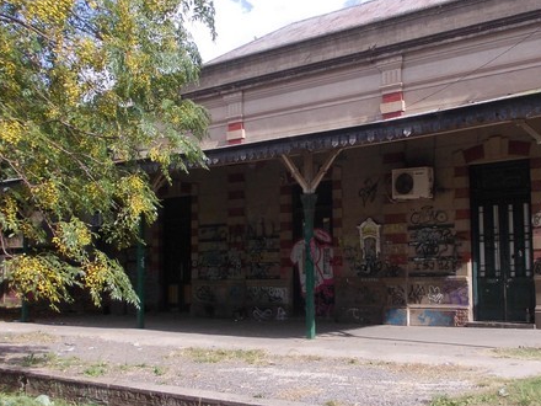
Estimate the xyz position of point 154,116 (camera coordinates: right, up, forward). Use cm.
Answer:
(-141, 106, 834)

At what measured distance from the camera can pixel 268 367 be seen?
863 centimetres

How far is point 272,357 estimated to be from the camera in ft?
31.1

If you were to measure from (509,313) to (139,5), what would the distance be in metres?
8.80

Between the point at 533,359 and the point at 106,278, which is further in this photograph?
the point at 533,359

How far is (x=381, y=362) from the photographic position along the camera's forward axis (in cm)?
855

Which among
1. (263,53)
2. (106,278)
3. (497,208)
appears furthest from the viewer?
(263,53)

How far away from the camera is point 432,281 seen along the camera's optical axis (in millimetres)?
13330

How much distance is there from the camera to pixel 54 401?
7693 mm

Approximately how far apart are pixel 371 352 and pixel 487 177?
5.13 metres

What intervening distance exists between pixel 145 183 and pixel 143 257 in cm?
775

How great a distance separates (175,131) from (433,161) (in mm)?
6555

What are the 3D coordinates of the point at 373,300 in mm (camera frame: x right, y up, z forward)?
(2215, -2108, 14225)

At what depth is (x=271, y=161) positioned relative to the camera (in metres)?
16.5

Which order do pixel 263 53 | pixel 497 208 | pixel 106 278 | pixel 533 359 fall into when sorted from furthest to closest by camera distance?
pixel 263 53
pixel 497 208
pixel 533 359
pixel 106 278

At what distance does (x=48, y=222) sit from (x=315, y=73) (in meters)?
10.3

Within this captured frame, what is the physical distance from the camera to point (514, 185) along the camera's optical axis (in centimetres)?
1256

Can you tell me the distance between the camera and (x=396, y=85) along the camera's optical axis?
14.3 meters

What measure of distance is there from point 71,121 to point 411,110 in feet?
28.7

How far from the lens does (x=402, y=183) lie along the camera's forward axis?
1362 centimetres

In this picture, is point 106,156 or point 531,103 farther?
point 531,103

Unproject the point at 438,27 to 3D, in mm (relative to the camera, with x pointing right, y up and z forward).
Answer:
(3518, 3670, 13856)

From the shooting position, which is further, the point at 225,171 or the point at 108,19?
the point at 225,171
